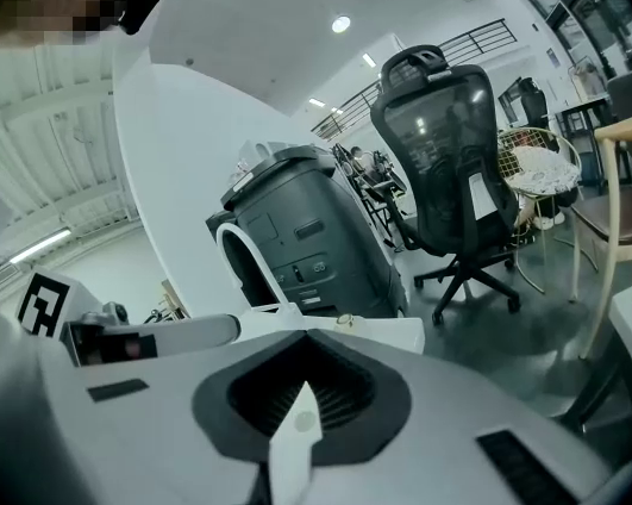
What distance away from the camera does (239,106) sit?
209.6cm

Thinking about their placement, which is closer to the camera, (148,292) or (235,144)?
(235,144)

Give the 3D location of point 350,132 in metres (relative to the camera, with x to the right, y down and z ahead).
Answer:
(1.050, -3.506, 4.673)

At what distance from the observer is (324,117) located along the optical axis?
16.166ft

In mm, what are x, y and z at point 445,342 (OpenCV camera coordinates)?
(607, 420, 701)

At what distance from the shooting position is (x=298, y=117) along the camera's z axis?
16.022 ft

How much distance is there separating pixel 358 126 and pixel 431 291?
519.2 centimetres

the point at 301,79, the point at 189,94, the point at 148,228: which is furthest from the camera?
the point at 301,79

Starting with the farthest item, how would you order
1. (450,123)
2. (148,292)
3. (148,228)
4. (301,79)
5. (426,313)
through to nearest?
1. (301,79)
2. (148,292)
3. (426,313)
4. (148,228)
5. (450,123)

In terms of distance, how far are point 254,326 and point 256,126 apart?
108.11 inches

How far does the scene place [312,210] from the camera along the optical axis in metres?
0.692

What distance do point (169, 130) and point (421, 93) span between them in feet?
3.723

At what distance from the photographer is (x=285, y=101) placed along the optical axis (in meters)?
4.391

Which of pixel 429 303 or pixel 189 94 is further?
pixel 189 94

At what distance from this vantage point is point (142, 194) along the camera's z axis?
546 millimetres

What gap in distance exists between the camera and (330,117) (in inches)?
187.71

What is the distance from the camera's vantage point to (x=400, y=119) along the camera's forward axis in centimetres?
49.4

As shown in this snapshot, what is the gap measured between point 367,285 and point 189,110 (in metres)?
2.539

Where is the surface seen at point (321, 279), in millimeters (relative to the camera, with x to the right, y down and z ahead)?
(26, 115, 770)

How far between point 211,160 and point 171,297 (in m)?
1.522

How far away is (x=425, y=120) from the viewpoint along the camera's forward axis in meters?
0.480

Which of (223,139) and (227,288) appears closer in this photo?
(227,288)

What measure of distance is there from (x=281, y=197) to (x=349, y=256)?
1.207 feet
